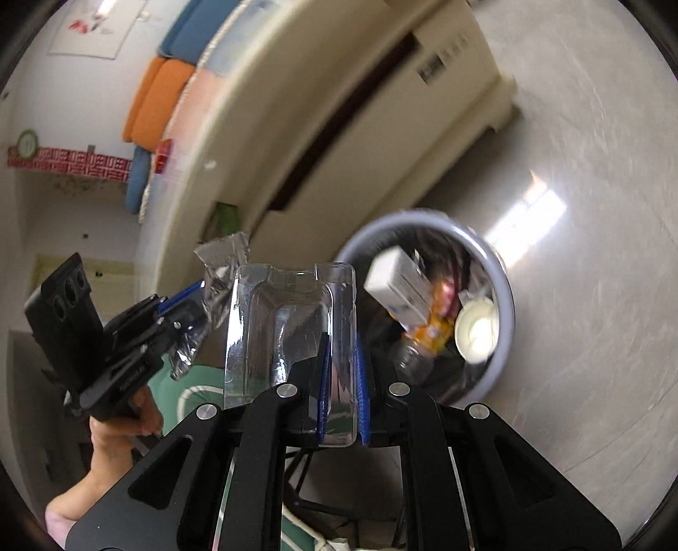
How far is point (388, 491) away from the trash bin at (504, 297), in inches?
It's about 24.9 inches.
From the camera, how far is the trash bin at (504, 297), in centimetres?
Around 20.0 centimetres.
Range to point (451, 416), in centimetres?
7.0 centimetres or so.
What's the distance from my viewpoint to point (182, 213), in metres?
Maybe 0.257 metres.
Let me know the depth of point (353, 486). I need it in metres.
0.576 metres, roughly.
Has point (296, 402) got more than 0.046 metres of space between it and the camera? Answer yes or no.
Yes
